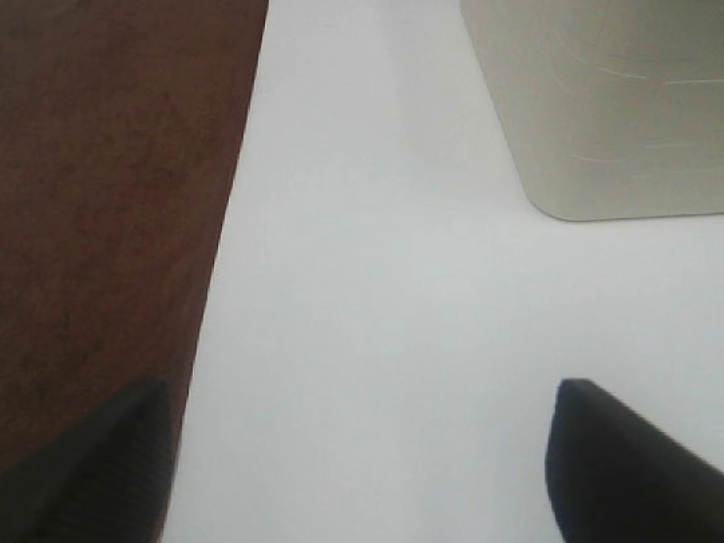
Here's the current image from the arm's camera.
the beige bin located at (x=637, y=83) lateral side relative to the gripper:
right
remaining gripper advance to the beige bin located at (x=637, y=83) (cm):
29
